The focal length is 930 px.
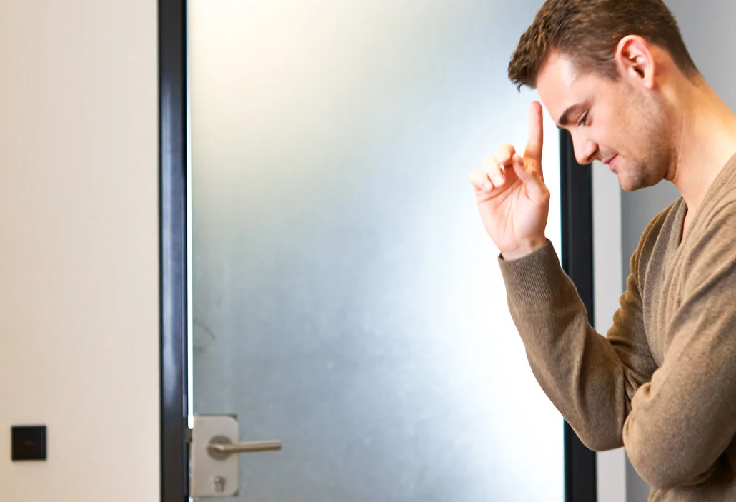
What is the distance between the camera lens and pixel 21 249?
6.48 ft

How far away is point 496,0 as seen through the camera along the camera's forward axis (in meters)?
2.14

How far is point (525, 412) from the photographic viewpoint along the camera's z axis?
211 cm

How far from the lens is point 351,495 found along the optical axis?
81.0 inches

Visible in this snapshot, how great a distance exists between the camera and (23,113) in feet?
6.50

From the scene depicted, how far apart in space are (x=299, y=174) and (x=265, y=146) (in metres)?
0.10

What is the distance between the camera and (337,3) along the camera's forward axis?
209 centimetres

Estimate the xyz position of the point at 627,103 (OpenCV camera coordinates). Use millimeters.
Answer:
(325, -184, 1156)

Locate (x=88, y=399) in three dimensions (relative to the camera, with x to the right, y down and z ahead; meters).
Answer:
(-0.59, 0.32, 1.98)

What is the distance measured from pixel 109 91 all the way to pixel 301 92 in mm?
416

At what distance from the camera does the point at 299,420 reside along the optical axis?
6.73ft

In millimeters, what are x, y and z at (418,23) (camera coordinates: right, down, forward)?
(115, -519, 2112)

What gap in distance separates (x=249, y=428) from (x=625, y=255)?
0.93 metres

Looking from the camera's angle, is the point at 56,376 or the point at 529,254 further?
the point at 56,376

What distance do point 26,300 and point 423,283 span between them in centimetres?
86

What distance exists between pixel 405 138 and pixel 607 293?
579mm

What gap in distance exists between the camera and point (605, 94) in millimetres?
1167

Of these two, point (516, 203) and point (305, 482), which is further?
point (305, 482)

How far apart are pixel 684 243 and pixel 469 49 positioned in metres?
1.13

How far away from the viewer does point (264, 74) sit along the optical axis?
2067 mm
